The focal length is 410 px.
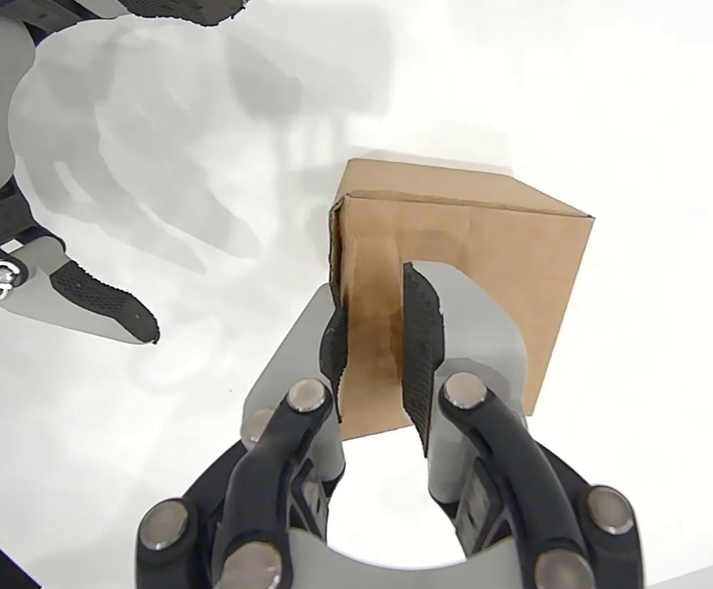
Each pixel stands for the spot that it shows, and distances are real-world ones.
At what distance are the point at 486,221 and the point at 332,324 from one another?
0.050 meters

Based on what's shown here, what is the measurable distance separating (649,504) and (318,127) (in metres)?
0.362

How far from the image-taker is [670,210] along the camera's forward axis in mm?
200

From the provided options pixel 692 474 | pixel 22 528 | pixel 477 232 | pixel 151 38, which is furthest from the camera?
pixel 22 528

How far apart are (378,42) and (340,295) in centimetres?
13.1

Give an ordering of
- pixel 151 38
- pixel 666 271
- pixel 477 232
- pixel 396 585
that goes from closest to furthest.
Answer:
pixel 396 585
pixel 477 232
pixel 151 38
pixel 666 271

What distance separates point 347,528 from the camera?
1.003 feet

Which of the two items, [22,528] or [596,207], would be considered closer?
[596,207]

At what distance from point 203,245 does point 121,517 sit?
0.219 metres

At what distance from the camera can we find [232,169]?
20.6 cm

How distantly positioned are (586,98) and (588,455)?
23.5cm

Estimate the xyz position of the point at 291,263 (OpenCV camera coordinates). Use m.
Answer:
(-0.036, -0.016, 0.224)

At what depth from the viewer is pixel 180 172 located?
0.208 meters

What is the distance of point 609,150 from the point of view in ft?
0.626

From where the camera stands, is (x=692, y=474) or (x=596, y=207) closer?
(x=596, y=207)

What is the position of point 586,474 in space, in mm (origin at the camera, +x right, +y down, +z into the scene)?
(165, 134, 279)

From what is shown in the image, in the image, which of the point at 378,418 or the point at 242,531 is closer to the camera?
the point at 242,531

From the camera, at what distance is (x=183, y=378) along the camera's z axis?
25.6cm

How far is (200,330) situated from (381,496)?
0.551ft

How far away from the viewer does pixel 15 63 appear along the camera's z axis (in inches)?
5.60

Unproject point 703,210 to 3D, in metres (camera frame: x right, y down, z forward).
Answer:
(0.189, -0.047, 0.199)

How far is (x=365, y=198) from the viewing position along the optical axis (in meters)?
0.120

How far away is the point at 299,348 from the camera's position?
3.71 inches
